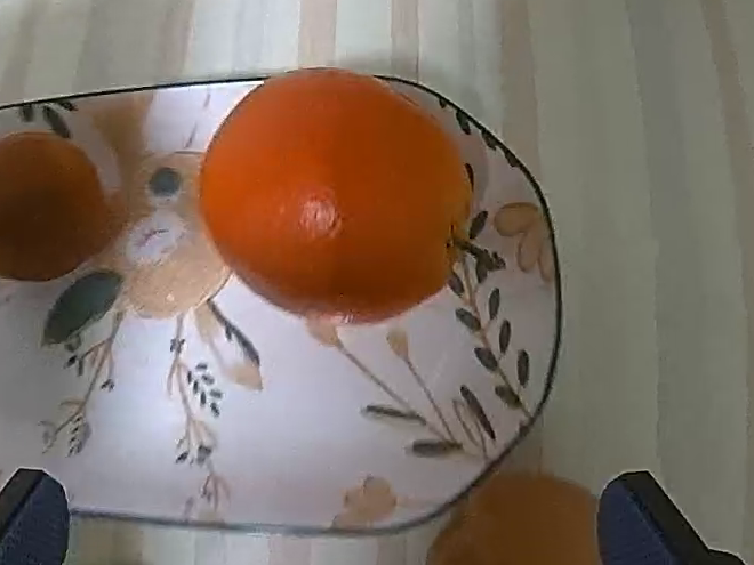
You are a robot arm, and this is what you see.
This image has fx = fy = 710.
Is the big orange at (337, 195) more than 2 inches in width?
Yes.
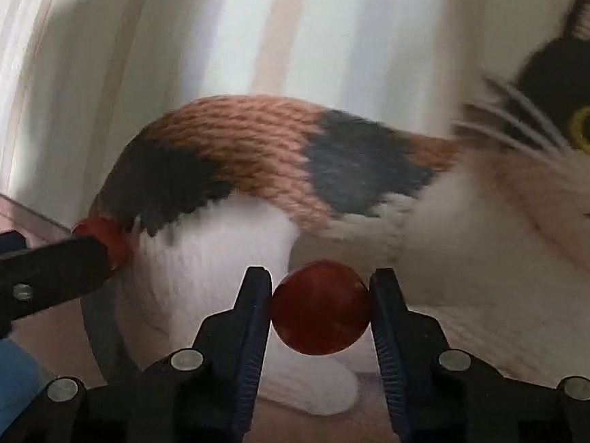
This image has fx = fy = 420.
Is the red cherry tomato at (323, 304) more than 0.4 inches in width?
Yes.
